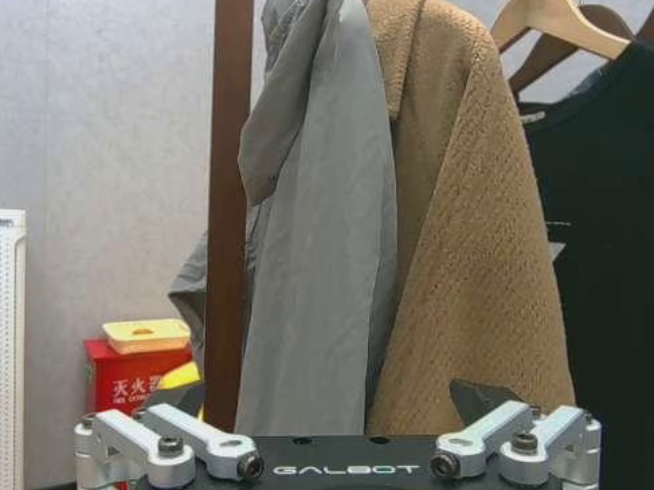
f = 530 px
Q: What is the distance between the point at (179,153) and the point at (179,122), measured point to point?
a. 109 millimetres b. 50 millimetres
A: a
Q: Depth estimate for the point at (488,147), please.
a. 916 millimetres b. 560 millimetres c. 342 millimetres d. 209 millimetres
A: c
Q: What depth would a depth sensor at the camera report for the point at (310,195)?
a. 371 millimetres b. 241 millimetres
A: a
Q: Along the viewing direction, how far away is the point at (425,294)?
a. 345 millimetres b. 176 millimetres
A: a
Q: Which is farther from the spot the photo was taken from, the point at (551,184) or the point at (169,313)?
a. the point at (551,184) b. the point at (169,313)
A: b
Q: For this image, determine the depth of the point at (179,122).
a. 1242 millimetres b. 1890 millimetres
A: b
